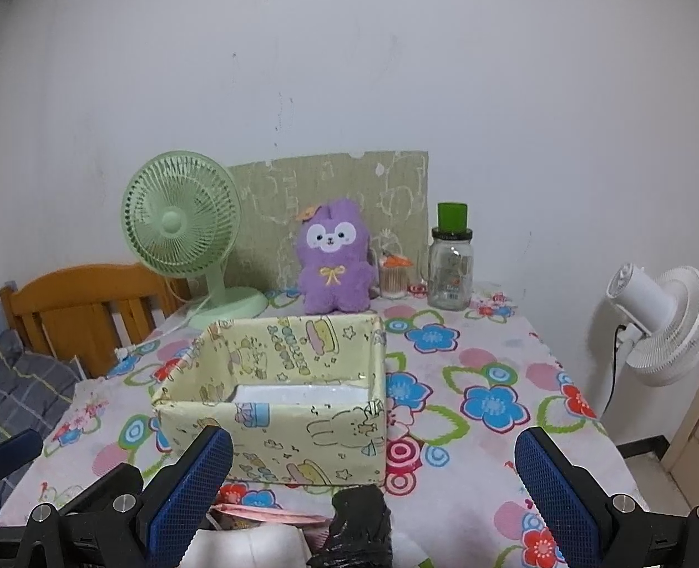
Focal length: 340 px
The spot at <535, 400> — depth, in millimeters? No need to be exact. Reply in plain English.

Its depth is about 343mm.

Estimate depth: the spot at <638, 467>. Measure in millimeters. No need to be exact. Reply in plain English.

Around 832mm.

does the spot at <558, 231> sit further than 400mm away from the lens

yes

